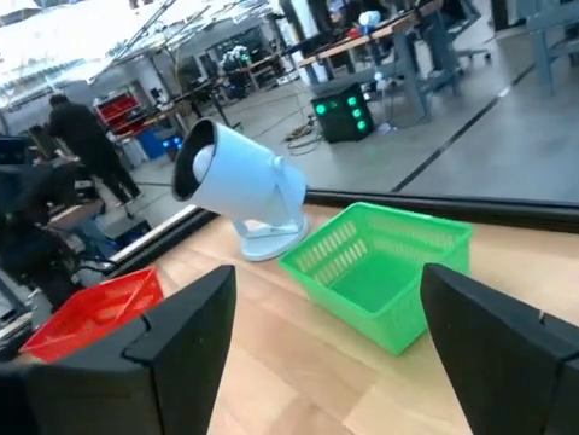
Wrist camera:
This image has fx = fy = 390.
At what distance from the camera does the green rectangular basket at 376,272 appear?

approximately 39.7 centimetres

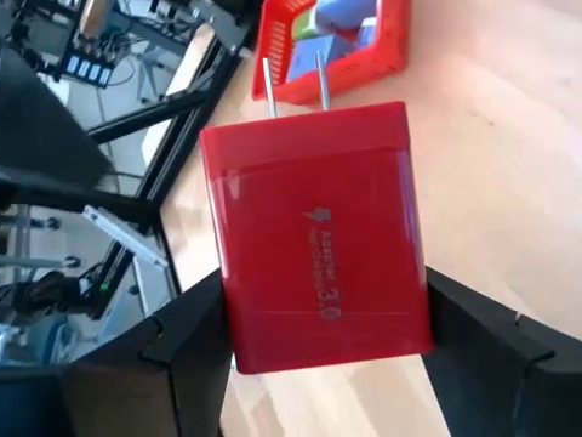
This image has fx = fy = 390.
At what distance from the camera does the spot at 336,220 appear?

approximately 8.5 centimetres

